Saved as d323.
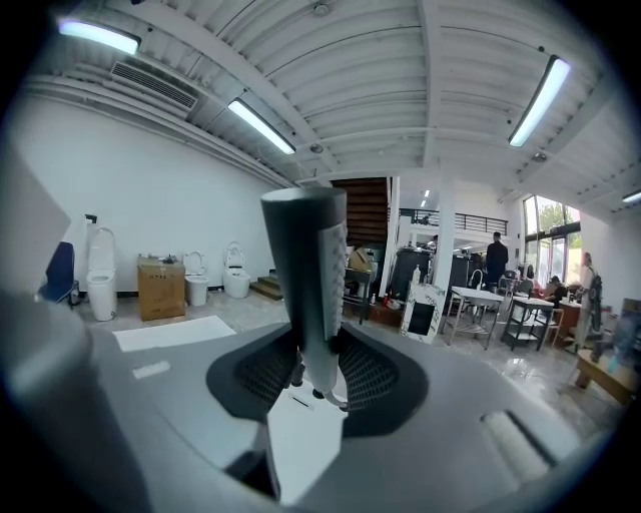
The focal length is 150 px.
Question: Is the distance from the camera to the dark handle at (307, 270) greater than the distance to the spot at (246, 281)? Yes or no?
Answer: No

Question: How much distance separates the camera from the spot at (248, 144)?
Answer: Around 2.40m.

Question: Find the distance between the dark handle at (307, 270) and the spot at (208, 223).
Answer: Straight line: 3.12m.

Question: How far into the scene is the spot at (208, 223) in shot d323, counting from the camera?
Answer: About 2.37m from the camera.

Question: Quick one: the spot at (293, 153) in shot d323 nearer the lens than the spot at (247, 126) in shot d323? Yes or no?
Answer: No

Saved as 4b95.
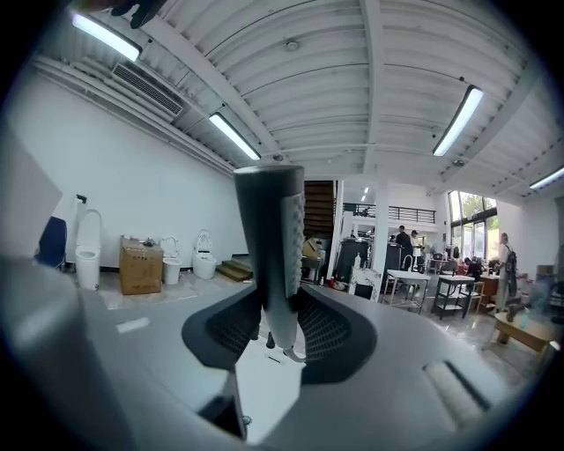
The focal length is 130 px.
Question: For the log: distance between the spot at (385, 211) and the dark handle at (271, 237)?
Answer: Around 3.02m, point to point.

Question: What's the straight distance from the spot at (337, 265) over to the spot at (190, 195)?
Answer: ~3.61m

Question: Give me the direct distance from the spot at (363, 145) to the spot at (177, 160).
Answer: Straight line: 3.41m.

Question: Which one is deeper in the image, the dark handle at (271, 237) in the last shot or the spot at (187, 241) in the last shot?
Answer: The spot at (187, 241) in the last shot is the farther one.

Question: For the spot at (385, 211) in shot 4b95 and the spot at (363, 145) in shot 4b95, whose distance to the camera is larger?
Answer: The spot at (385, 211) in shot 4b95 is deeper.

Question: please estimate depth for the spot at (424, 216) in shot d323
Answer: That's 7.21m.

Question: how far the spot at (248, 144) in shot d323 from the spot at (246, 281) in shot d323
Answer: Approximately 2.65m.

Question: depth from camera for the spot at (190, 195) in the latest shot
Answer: Its depth is about 2.58m.

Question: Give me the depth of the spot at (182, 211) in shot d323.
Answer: It's 1.94m away.

